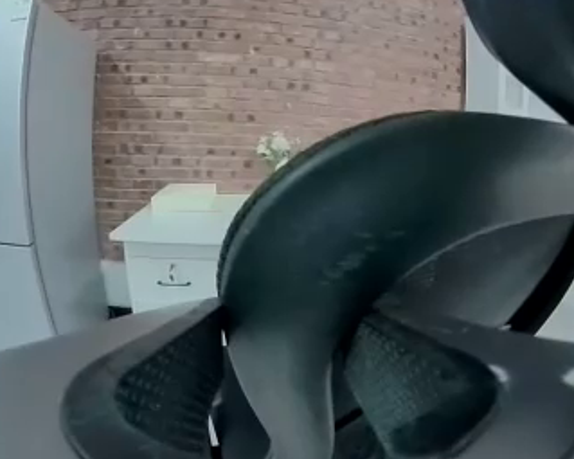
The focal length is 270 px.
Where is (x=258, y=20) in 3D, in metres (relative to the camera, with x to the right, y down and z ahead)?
(-0.151, -1.048, 1.112)

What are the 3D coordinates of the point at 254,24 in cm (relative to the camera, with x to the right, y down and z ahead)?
(-16.9, -102.7, 111.6)

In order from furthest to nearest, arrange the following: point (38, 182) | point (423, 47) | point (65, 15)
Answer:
point (423, 47), point (65, 15), point (38, 182)

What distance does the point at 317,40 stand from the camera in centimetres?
119.6

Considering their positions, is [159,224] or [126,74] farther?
[126,74]

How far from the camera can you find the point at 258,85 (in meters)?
1.230

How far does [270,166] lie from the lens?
1383mm

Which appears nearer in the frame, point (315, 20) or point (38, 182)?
point (38, 182)

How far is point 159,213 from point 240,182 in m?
0.487

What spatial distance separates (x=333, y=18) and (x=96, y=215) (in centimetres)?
168.2

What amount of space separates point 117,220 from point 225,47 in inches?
42.38

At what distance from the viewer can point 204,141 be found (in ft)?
4.202

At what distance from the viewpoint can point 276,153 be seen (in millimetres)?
1242

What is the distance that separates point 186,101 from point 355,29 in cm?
100.5

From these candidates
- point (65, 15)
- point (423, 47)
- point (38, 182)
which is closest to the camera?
point (38, 182)

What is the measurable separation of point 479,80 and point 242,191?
1.551 metres

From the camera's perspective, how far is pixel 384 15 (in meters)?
1.194

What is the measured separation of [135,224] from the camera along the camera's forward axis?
89.9cm

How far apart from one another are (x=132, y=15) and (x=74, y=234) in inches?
44.10

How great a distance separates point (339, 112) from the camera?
4.429 ft

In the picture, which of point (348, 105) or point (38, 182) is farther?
point (348, 105)

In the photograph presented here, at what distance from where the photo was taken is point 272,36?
1154 millimetres

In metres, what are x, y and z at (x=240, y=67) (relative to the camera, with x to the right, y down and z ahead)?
(-0.240, -0.801, 1.184)
